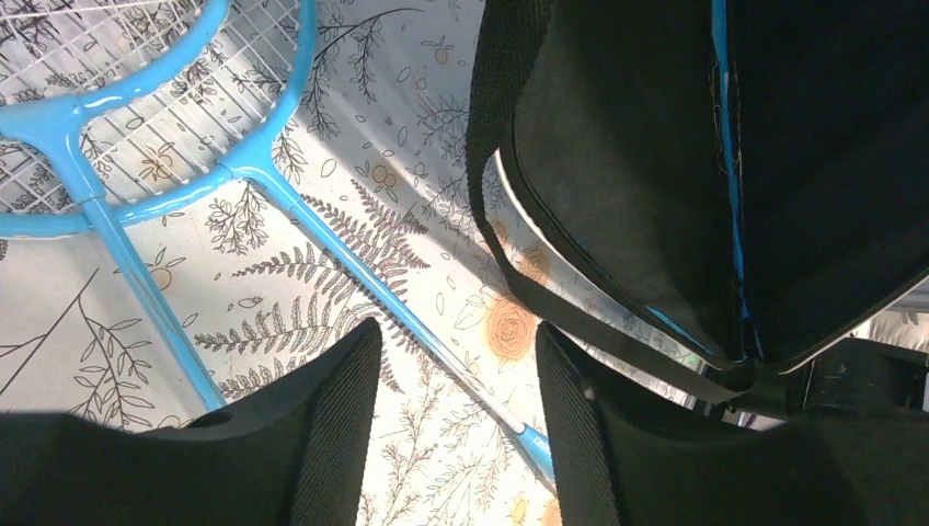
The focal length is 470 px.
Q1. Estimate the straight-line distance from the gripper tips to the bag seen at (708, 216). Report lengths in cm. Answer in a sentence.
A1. The distance separating the bag seen at (708, 216) from the fingertips is 27.0 cm.

